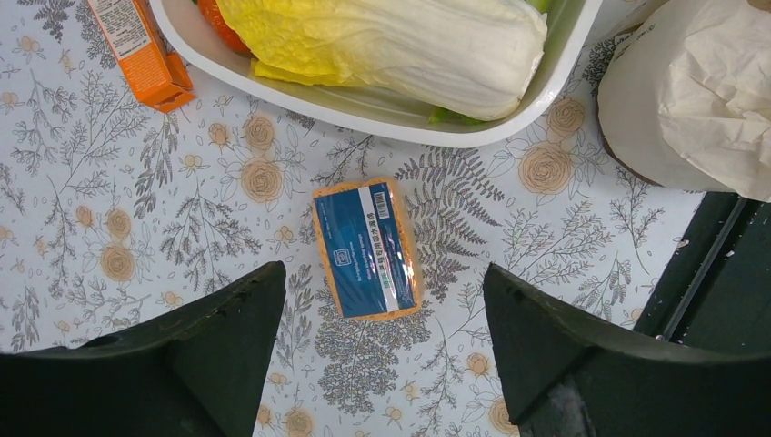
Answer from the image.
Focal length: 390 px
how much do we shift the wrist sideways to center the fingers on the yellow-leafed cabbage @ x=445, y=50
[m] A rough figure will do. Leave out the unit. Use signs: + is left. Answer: -0.03
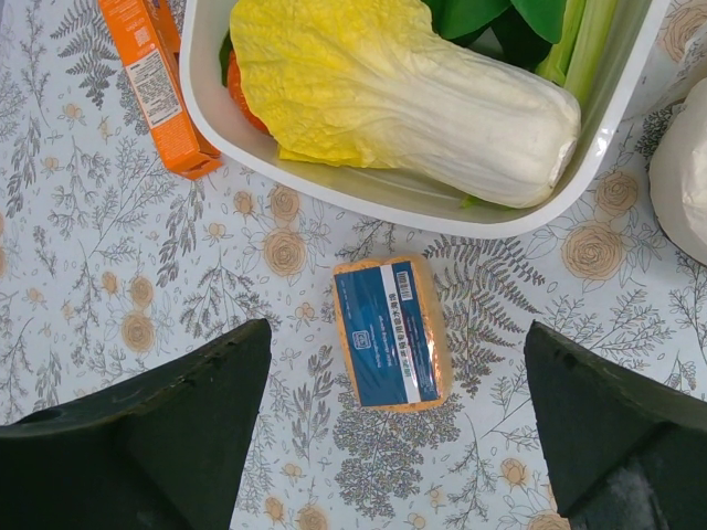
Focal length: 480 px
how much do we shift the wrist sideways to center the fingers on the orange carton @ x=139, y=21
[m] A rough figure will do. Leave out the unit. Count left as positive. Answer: 0.21
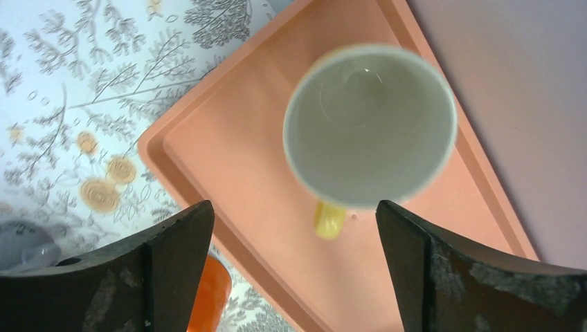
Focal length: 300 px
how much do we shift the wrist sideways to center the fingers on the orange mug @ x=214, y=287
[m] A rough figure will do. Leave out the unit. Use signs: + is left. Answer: 0.08
